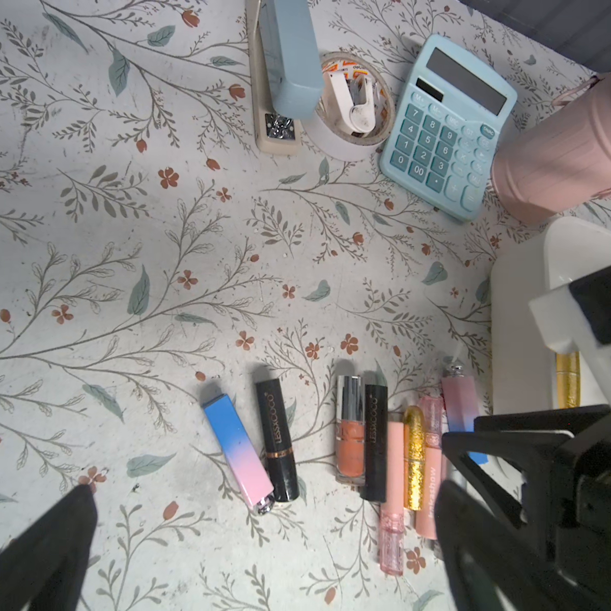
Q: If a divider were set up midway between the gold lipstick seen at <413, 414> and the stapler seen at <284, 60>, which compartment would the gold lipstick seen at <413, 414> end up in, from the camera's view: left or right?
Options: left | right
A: right
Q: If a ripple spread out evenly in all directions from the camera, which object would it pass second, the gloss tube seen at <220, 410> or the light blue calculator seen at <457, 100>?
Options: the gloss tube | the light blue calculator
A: the light blue calculator
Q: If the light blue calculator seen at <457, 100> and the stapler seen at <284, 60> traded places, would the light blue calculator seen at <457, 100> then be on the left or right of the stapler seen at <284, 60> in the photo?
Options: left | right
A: left
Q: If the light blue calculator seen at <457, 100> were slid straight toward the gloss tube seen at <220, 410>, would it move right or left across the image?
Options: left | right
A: left
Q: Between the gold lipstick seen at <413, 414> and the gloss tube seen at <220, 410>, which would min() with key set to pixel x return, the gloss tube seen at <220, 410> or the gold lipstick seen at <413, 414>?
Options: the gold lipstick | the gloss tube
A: the gloss tube
